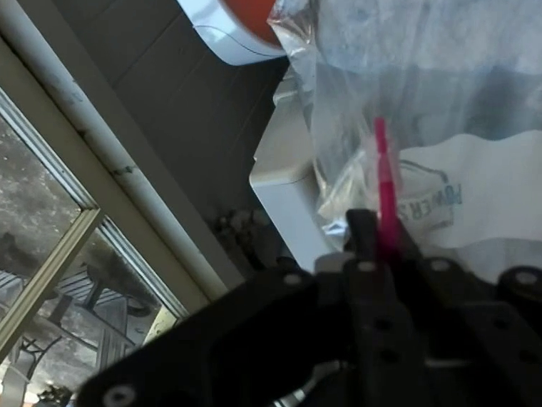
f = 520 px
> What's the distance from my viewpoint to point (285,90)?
I'd estimate 0.755 m.
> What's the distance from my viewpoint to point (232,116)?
I'd estimate 0.967 m.
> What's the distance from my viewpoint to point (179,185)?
I'd estimate 0.827 m.
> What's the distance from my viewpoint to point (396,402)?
I'd estimate 0.076 m.
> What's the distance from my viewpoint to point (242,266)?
I'd estimate 0.892 m.
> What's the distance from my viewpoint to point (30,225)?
I'd estimate 0.666 m.
